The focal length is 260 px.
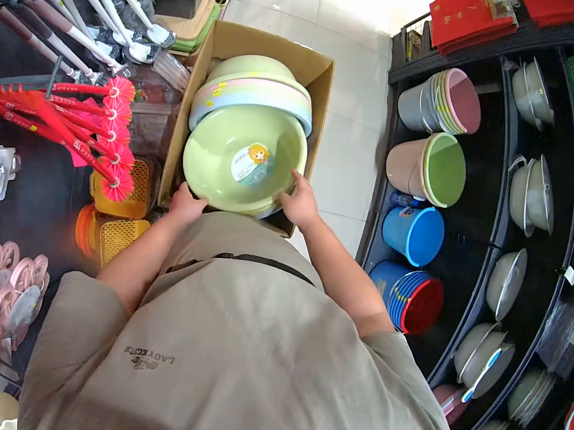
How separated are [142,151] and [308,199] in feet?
2.496

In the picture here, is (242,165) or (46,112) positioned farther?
(242,165)

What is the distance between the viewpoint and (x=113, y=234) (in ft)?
2.813

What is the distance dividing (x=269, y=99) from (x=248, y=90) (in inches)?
2.33

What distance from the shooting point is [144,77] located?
0.883 meters

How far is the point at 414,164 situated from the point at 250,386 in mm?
1348

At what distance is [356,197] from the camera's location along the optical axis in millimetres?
1709

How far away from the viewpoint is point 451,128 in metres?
1.163

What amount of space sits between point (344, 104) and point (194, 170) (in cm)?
122.2

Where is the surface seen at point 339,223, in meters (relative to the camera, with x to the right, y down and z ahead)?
(0.359, 0.060, 1.730)

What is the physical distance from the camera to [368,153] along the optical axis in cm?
167.2

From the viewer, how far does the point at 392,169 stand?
1.450 meters

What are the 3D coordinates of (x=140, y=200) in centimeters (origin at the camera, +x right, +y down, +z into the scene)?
(-57.4, -5.6, 90.1)

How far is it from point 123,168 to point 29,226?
0.735 meters

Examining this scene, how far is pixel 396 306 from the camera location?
4.249ft

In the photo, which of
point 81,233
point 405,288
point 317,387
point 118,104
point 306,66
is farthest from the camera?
point 405,288

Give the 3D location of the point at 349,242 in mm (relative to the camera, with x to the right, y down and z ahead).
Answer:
(449, 191, 1790)

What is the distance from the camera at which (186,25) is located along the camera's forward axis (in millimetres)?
792

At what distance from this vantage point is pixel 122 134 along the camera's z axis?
22.64 inches

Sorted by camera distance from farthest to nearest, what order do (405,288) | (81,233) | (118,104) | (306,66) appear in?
(405,288), (81,233), (306,66), (118,104)

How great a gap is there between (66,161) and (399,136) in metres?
1.894

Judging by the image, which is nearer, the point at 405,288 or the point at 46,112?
the point at 46,112
